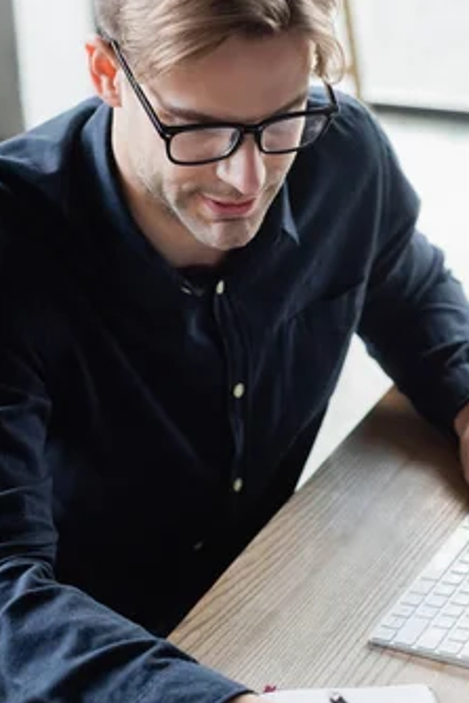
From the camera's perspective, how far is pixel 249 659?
1.17 metres

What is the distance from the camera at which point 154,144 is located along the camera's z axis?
1275mm

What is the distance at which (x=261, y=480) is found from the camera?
1.58m

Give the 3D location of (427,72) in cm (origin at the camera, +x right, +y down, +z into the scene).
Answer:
(63, -90, 499)

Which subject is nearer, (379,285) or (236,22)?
(236,22)

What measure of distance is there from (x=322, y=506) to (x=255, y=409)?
0.48ft

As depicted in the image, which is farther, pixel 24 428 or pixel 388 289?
pixel 388 289

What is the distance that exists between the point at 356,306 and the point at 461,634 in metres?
0.49

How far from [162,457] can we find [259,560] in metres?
0.17

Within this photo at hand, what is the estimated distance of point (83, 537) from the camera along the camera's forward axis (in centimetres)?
144

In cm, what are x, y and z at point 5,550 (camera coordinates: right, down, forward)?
(-18, 16, 118)

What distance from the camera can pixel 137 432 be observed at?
4.65ft

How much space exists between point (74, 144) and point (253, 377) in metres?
0.28

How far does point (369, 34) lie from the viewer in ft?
16.5

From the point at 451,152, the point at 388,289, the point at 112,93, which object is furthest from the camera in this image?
the point at 451,152

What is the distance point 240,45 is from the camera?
47.8 inches

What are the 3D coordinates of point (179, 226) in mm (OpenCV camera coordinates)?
(-49, -113, 1383)

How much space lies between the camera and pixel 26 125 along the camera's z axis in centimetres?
462

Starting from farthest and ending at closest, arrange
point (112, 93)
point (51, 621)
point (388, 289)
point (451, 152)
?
point (451, 152) > point (388, 289) > point (112, 93) > point (51, 621)

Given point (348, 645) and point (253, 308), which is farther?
point (253, 308)

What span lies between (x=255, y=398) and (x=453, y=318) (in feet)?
0.91

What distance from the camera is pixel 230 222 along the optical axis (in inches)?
51.0

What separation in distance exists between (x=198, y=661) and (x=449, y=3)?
416cm
